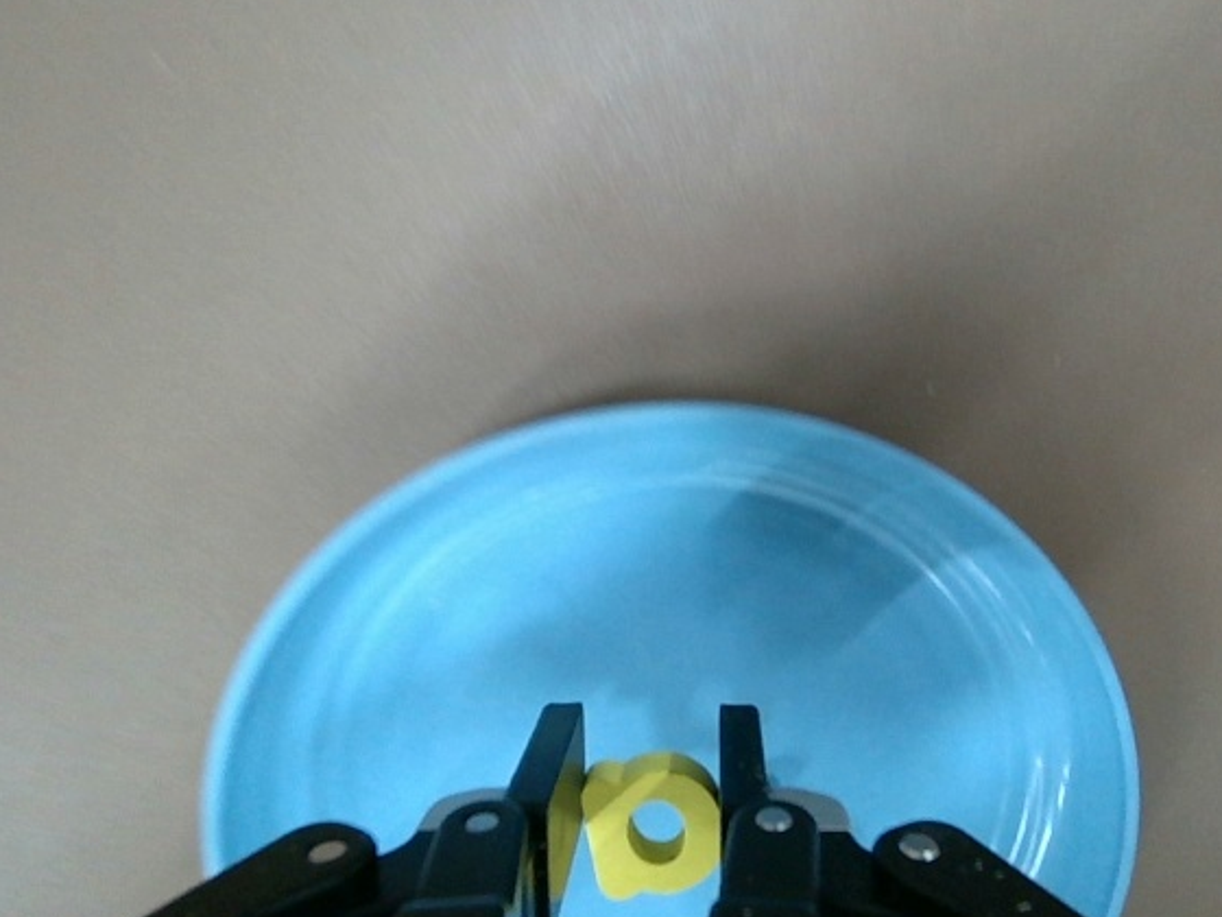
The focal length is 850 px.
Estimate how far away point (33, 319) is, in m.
0.17
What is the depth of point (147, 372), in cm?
17.7
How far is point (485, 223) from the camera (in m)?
0.17
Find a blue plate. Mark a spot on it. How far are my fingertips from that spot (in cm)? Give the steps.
Where the fingertips would meet: at (647, 753), depth ≈ 16.4 cm
Blue plate: at (647, 564), depth ≈ 18.3 cm
Ahead = object depth - fingertip depth = 18.3 - 16.4 = 1.9 cm
Right of the fingertips ≈ -0.1 cm
Down from the fingertips ≈ -3.4 cm
Straight-line distance = √(ahead² + right² + down²) = √(1.9² + (-0.1)² + (-3.4)²) = 3.9 cm
